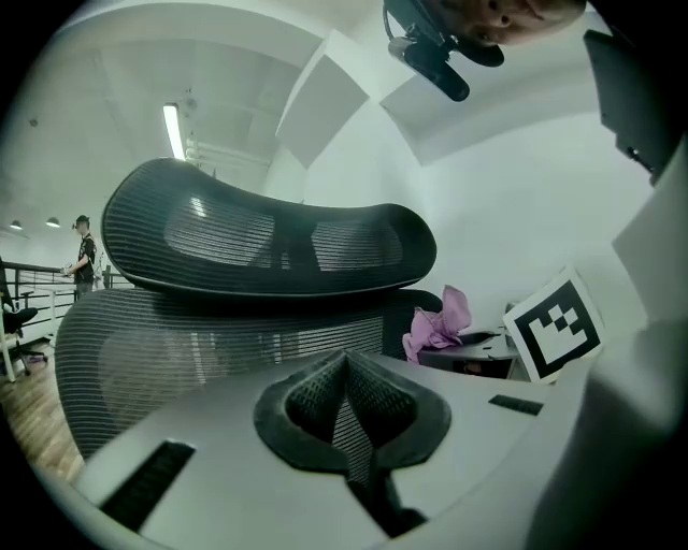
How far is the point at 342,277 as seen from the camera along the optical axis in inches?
7.79

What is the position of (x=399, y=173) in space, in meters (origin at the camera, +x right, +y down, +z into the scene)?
(0.133, -0.250, 0.350)

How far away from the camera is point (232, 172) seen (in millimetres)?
2456

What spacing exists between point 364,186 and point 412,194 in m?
0.13

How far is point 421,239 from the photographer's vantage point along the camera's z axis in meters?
0.24

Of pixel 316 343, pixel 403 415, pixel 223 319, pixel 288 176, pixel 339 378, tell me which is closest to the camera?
pixel 403 415

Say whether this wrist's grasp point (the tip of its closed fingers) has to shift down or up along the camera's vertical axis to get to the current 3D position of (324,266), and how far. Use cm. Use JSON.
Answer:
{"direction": "up", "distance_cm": 6.3}

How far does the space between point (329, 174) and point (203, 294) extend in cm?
50.1

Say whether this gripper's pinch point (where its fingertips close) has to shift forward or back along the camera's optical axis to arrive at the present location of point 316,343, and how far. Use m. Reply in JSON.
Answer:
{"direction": "forward", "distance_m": 0.073}

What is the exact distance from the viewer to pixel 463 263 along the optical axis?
0.33m

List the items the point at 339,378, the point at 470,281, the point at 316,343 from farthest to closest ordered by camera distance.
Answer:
the point at 470,281
the point at 316,343
the point at 339,378

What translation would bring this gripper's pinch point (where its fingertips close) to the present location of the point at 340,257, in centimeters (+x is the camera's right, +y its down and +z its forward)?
(-1.4, -7.6, 9.6)

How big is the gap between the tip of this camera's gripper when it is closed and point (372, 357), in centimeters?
1.9

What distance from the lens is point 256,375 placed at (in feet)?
0.23

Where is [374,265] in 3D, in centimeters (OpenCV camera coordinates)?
(4.1, -1.3, 22.1)

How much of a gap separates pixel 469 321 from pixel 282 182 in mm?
1479

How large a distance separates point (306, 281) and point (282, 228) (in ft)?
0.22

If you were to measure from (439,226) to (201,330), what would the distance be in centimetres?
49.4

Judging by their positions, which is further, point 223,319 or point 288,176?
point 288,176

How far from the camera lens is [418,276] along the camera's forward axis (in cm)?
23.4

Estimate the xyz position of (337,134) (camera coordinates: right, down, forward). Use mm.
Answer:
(-27, -476, 449)

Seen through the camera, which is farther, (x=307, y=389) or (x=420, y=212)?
(x=420, y=212)

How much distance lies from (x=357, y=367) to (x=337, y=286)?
11.0 centimetres

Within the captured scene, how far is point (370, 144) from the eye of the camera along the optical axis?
0.33 metres

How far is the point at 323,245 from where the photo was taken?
0.651 feet

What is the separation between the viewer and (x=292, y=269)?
0.17 meters
